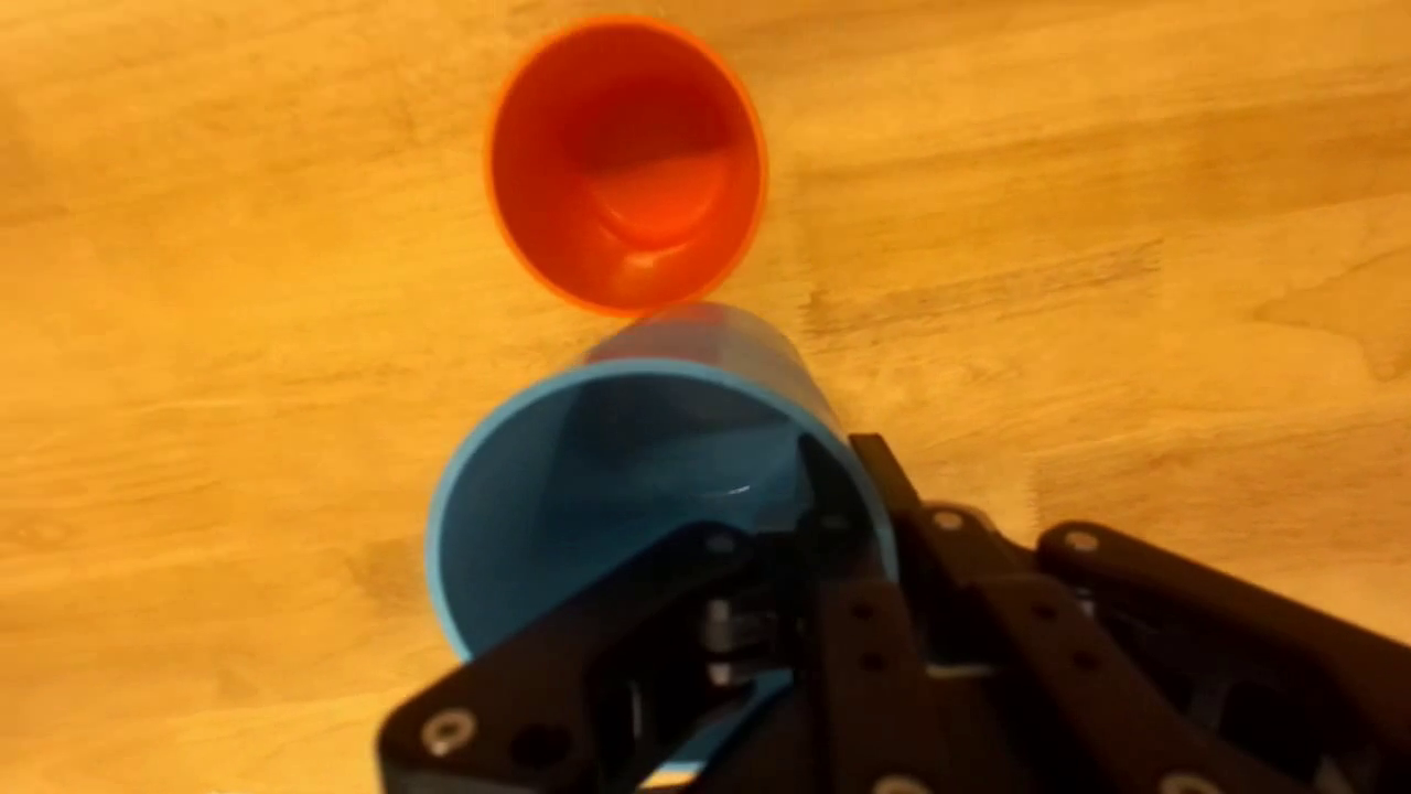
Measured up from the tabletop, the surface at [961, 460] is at 0.0 inches.
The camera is 12.2 inches above the tabletop.
